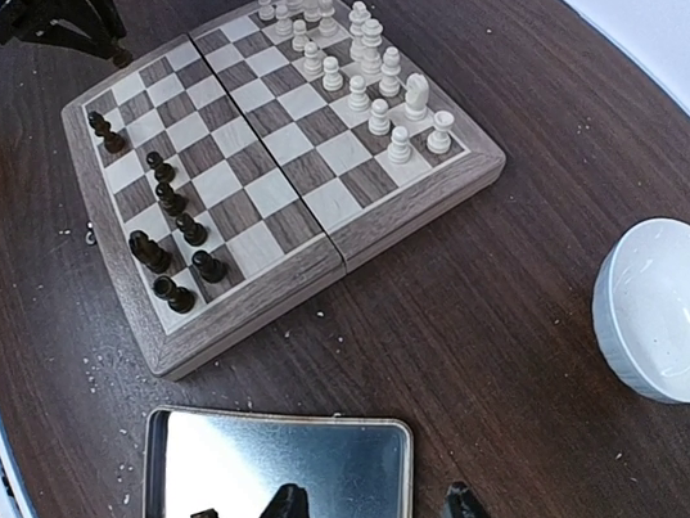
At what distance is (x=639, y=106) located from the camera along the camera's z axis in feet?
1.147

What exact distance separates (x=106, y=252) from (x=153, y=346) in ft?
0.274

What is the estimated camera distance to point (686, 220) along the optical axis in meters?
0.300

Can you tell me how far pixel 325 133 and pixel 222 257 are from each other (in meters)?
0.117

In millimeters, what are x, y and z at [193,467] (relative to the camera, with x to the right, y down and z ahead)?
(-99, 133, 249)

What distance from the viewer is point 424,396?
0.860 feet

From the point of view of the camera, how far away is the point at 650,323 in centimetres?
25.1

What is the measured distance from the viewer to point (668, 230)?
23.2 cm

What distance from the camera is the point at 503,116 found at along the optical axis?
343 millimetres

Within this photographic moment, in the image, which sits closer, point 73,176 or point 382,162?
point 382,162

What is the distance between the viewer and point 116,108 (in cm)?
33.8

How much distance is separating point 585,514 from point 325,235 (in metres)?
0.256

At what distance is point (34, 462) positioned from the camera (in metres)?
0.250

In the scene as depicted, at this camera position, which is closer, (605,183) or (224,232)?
(224,232)

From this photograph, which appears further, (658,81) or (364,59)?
(658,81)

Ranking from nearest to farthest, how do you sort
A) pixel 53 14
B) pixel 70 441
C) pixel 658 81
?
pixel 53 14
pixel 70 441
pixel 658 81

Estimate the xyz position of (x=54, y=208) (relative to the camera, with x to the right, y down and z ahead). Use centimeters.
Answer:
(-26.2, -4.6, 33.2)

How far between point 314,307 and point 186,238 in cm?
9.6

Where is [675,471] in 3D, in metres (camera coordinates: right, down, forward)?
(0.237, 0.153, 0.225)

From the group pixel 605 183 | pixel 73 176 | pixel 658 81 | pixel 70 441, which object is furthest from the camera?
pixel 658 81

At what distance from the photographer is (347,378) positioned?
0.883 ft

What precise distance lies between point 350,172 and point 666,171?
0.956ft

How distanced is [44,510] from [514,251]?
40.4 centimetres
